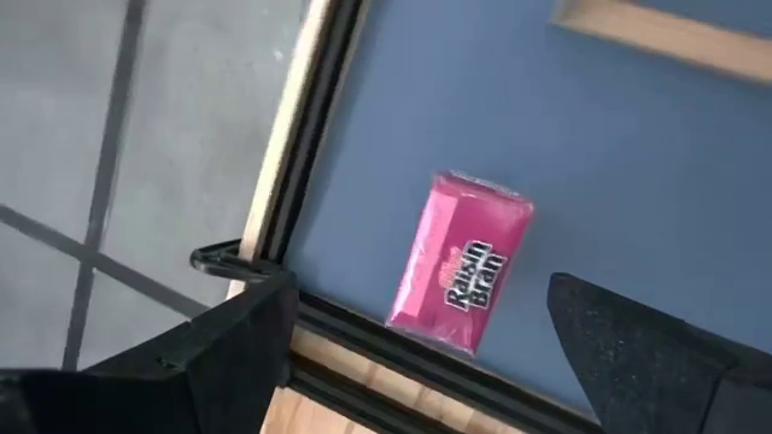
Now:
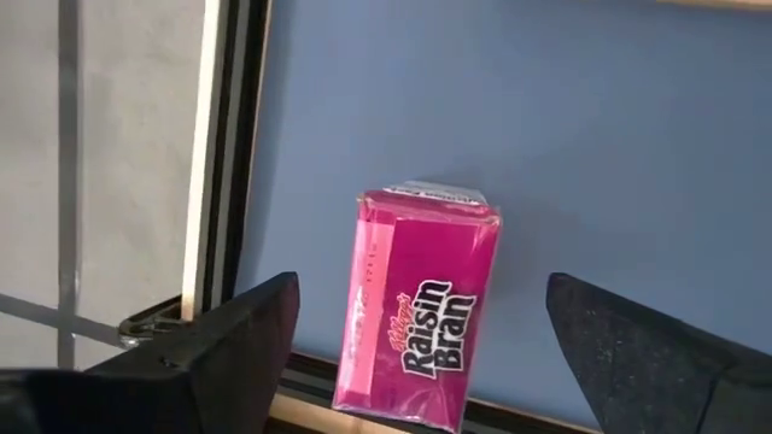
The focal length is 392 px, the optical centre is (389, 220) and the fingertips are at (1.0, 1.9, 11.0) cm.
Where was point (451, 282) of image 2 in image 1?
[491, 244]
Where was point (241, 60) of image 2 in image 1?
[335, 51]
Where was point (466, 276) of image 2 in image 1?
[502, 243]
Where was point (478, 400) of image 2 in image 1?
[477, 365]
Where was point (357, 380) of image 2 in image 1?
[410, 305]
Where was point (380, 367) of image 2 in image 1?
[429, 297]
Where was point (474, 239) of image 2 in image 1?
[513, 218]
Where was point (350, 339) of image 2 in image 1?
[409, 275]
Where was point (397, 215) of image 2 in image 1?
[461, 191]
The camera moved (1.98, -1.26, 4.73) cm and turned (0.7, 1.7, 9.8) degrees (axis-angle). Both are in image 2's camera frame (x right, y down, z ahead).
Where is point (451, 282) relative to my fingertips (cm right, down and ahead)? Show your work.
Same point in image 1: (491, 244)
Lens distortion: small
Corrected for the turn = (491, 244) rotated by (-0.7, -1.7, -9.8) degrees = (482, 232)
Shift in y = 232 - 282 = -50 px
Pixels from centre = 232 - 220 = 12 px
Depth = (focal length * move down - pixels from centre * move ahead) / shift = (392 * (-1.26) - 12 * 4.73) / (-50) = (-493.92 - 56.76) / (-50) = -550.68 / (-50) = 11.0 cm
Right of the camera = (x - centre x) * depth / focal length = (451 - 389) * 11.0 / 392 = 1.7 cm
Down from the camera = (y - centre y) * depth / focal length = (282 - 220) * 11.0 / 392 = 1.7 cm
Offset = (right, down, depth) - fingertips = (1.7, 1.7, 11.0) - (1.0, 1.9, 11.0) = (0.7, -0.2, 0.0) cm
Between the fingers? yes
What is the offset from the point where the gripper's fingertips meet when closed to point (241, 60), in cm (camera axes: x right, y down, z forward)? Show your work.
Same point in image 1: (335, 51)
Lens distortion: small
Corrected for the turn = (335, 51) rotated by (-0.7, -1.7, -9.8) degrees = (296, 68)
Shift in x = 296 - 241 = 55 px
Pixels from centre = 296 - 389 = -93 px
Depth = (focal length * move right - pixels from centre * move ahead) / shift = (392 * 1.98 - (-93) * 4.73) / 55 = (776.16 - (-439.89)) / 55 = 1216.05 / 55 = 22.1 cm
Right of the camera = (x - centre x) * depth / focal length = (241 - 389) * 22.1 / 392 = -8.3 cm
Down from the camera = (y - centre y) * depth / focal length = (60 - 220) * 22.1 / 392 = -9.0 cm
Offset = (right, down, depth) - fingertips = (-8.3, -9.0, 22.1) - (1.0, 1.9, 11.0) = (-9.3, -10.9, 11.1) cm
Between the fingers? no
